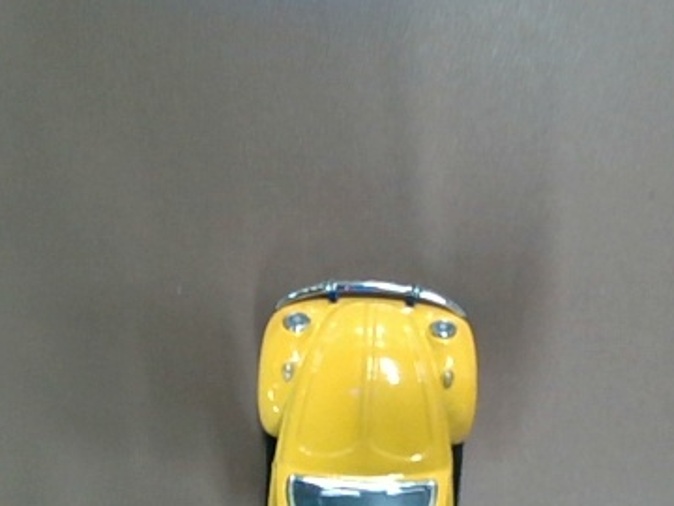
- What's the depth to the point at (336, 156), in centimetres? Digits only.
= 16.5
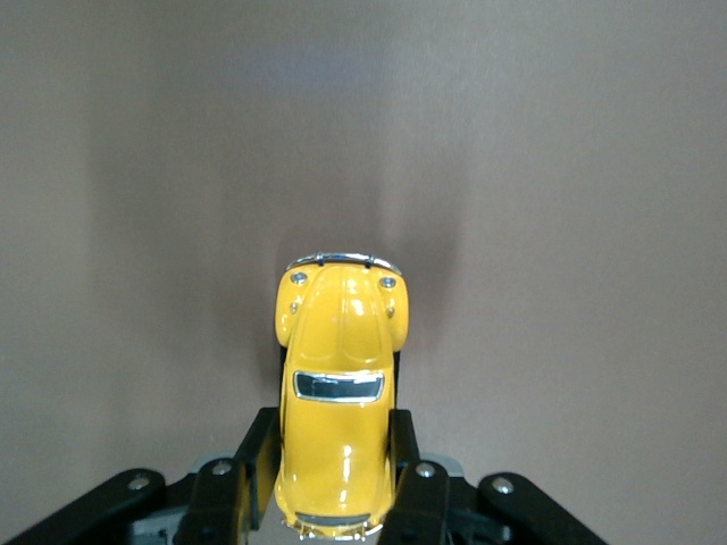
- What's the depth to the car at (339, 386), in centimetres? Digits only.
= 14.2
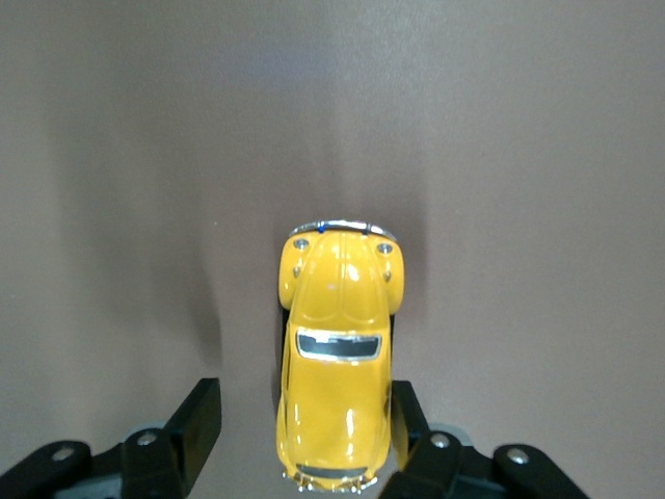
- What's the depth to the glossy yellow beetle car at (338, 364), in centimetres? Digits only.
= 13.7
